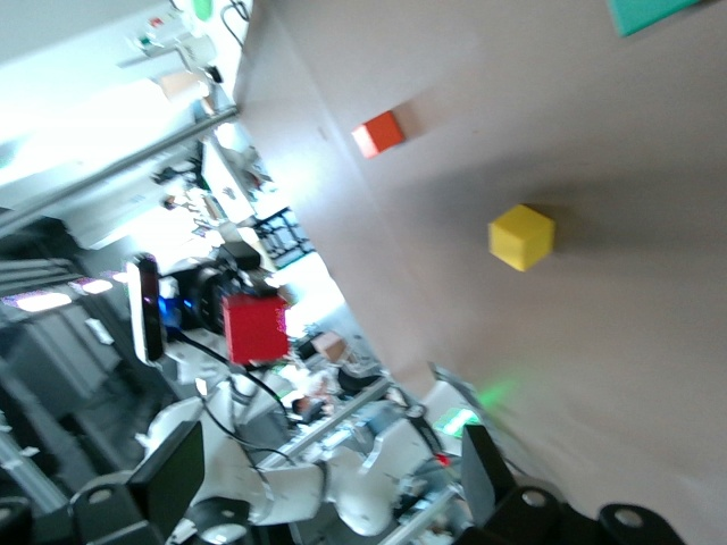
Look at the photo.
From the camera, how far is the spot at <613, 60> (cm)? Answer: 34.0 centimetres
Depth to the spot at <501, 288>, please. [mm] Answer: 670 millimetres
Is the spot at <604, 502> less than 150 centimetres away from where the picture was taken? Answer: yes
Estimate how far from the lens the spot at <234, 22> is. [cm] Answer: 102.9 centimetres
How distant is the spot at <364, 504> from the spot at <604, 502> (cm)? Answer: 43.8 centimetres
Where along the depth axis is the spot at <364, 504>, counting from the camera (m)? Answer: 0.861 metres
